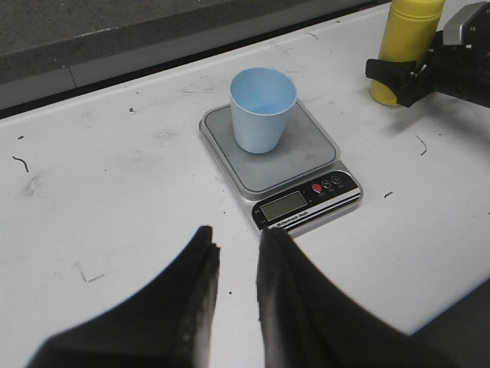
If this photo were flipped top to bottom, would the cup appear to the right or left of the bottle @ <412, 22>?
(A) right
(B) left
B
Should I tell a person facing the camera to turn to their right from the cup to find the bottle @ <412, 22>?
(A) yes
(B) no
B
